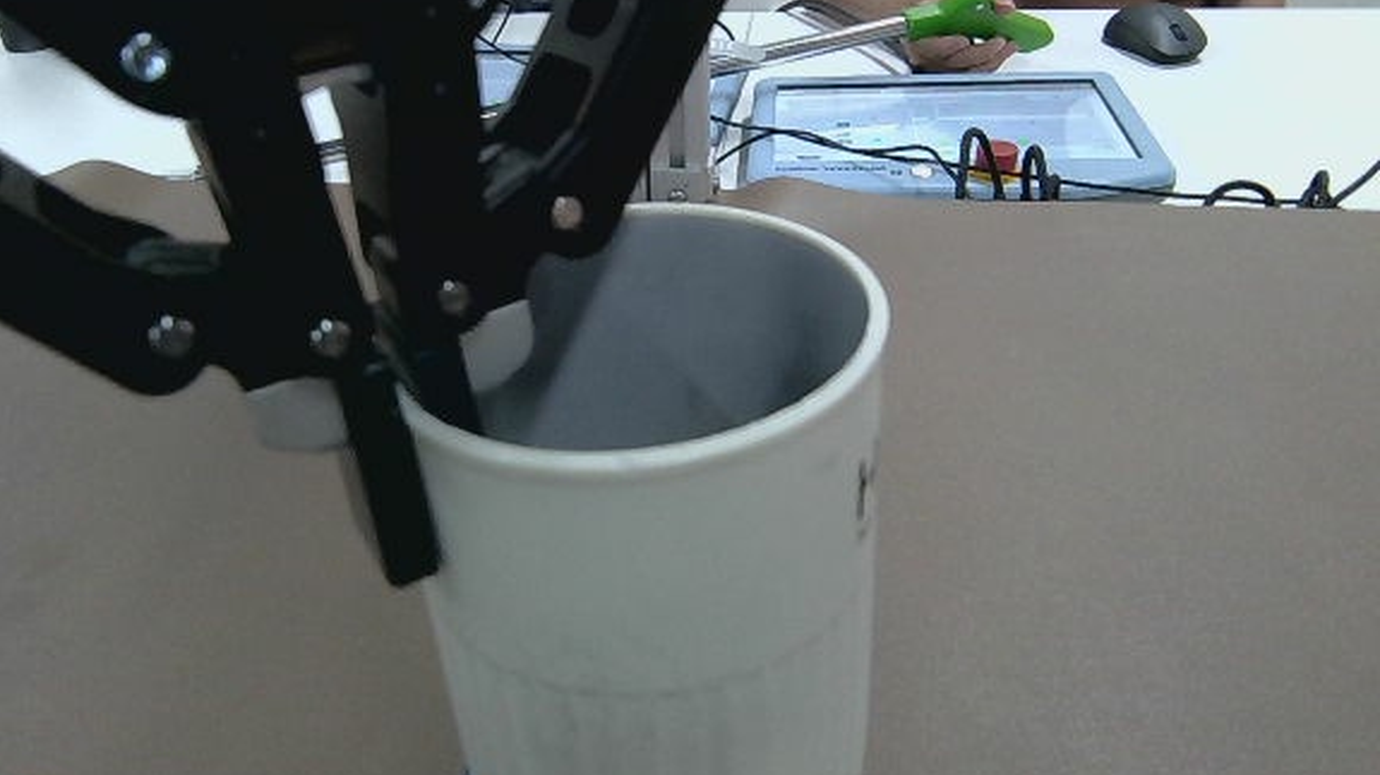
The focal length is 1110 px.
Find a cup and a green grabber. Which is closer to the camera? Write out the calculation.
Cup: pixel (651, 589), depth ~ 16.6 cm
Green grabber: pixel (966, 13), depth ~ 97.5 cm
Compare the depths: 16.6 < 97.5
Closer: cup
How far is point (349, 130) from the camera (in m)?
0.17
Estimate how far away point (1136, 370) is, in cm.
45.7
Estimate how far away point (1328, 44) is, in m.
1.07
